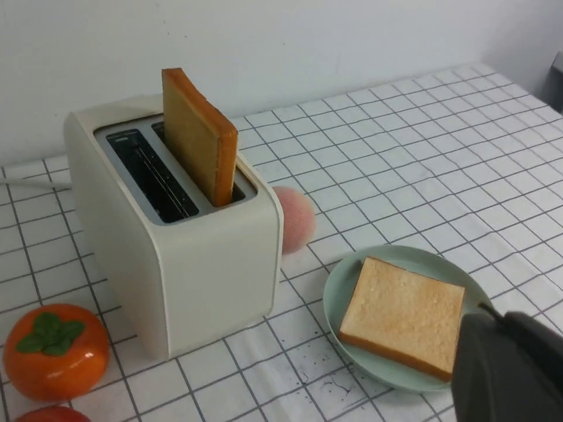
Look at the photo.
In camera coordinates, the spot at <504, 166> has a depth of 824 mm.
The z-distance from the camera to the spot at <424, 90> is 982 mm.
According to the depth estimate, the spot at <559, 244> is 702 mm from the camera.
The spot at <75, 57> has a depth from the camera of 666 mm.
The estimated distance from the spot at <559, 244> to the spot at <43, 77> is 696 mm.
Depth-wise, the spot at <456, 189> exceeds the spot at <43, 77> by 106 mm.
